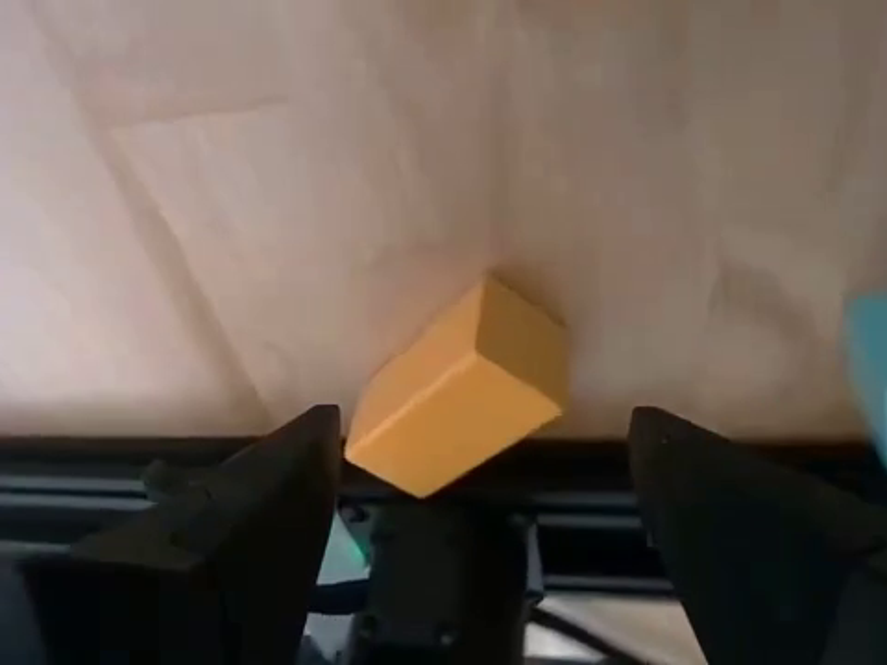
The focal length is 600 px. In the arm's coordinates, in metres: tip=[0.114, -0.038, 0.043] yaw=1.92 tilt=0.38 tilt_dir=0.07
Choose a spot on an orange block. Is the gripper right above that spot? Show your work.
Orange block: pixel (457, 388)
Going straight down, the gripper lands at: (494, 275)
Gap right in the image ≈ -0.007 m
Gap up in the image ≈ -0.019 m
Image right, in the arm's axes = (cos(yaw), sin(yaw)) = (cos(1.92), sin(1.92)) = (-0.342, 0.940)
Image up, in the arm's axes = (-sin(yaw), cos(yaw)) = (-0.940, -0.342)
Move = gap right * image right + gap up * image up = -0.007 * (-0.342, 0.940) + (-0.019) * (-0.940, -0.342) = (0.020, 0.000) m
Goal = tip + move = (0.114, -0.038) + (0.020, 0.000) = (0.134, -0.038) m
Length of the move = sqrt(0.020^2 + 0.000^2) = 0.02000 m
Lined up (within 0.02 m)? 0.02000 >= 0.02, so no
